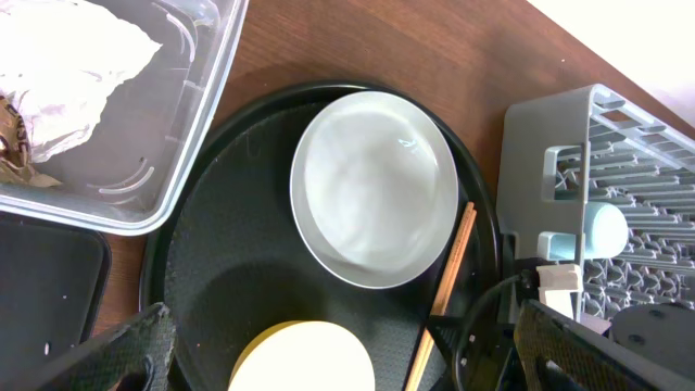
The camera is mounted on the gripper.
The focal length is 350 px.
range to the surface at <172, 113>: 274 millimetres
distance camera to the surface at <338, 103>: 331 millimetres
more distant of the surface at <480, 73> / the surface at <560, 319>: the surface at <480, 73>
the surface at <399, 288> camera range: 365 millimetres
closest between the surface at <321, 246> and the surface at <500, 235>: the surface at <321, 246>
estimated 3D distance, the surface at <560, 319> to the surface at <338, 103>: 283 millimetres
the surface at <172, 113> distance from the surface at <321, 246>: 167 millimetres
